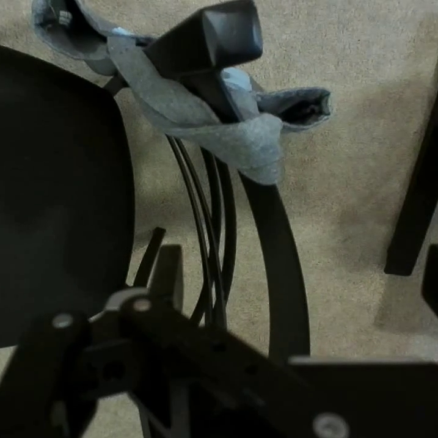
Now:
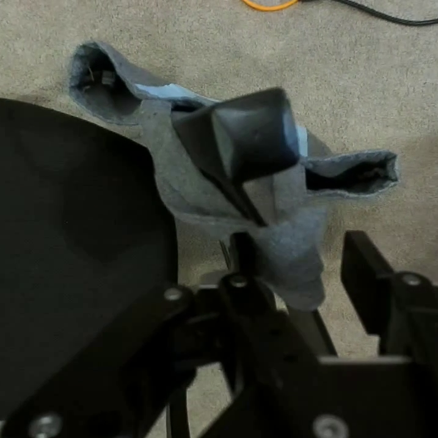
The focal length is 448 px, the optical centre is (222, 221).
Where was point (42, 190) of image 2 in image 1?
[2, 127]
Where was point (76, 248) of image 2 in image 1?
[37, 184]
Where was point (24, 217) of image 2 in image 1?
out of view
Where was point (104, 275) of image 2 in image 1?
[66, 210]
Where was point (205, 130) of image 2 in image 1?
[196, 32]
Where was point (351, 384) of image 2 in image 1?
on the gripper
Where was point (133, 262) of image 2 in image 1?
[94, 197]
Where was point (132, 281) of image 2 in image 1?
[94, 216]
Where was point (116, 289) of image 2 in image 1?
[78, 223]
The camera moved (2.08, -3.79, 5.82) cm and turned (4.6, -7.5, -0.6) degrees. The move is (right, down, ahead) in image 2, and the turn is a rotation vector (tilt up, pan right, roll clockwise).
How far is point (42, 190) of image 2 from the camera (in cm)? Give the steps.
In image 1: (2, 127)
Lens distortion: small
With the camera's turn undone = (2, 127) rotated by (-4.6, 7.5, 0.6) degrees = (74, 166)
Disparity in x = 74 − 42 = 32 px
Pixels from centre = 74 − 222 = -148 px
Depth = (focal length × move right − pixels from centre × move ahead) / disparity = (448 × 2.08 − (-148) × 5.82) / 32 = (931.84 − (-861.36)) / 32 = 1793.2 / 32 = 56.0 cm
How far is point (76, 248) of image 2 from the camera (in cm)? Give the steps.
In image 1: (37, 184)
Lens distortion: small
With the camera's turn undone = (37, 184) rotated by (-4.6, 7.5, 0.6) degrees = (103, 219)
Disparity in y = 219 − 248 = -29 px
Pixels from centre = 219 − 221 = -2 px
Depth = (focal length × move down − pixels from centre × move ahead) / disparity = (448 × (-3.79) − (-2) × 5.82) / (-29) = (-1697.92 − (-11.64)) / (-29) = -1686.28 / (-29) = 58.1 cm
